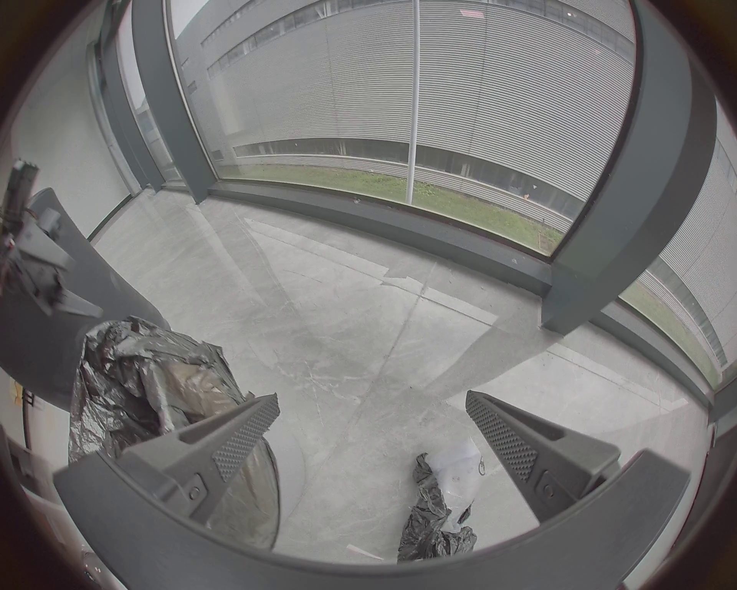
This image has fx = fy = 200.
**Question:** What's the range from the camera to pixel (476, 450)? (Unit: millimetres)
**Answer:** Close to 171 millimetres.

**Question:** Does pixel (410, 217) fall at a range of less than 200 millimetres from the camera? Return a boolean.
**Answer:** False

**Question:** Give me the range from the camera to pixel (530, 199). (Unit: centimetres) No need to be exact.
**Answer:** Roughly 30 centimetres.

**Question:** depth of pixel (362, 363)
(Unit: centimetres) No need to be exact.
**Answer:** Its depth is about 33 centimetres.

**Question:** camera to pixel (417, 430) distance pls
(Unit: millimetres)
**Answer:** Roughly 258 millimetres from the viewpoint.

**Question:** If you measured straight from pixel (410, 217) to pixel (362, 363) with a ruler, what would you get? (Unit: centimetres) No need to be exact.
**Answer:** About 36 centimetres.

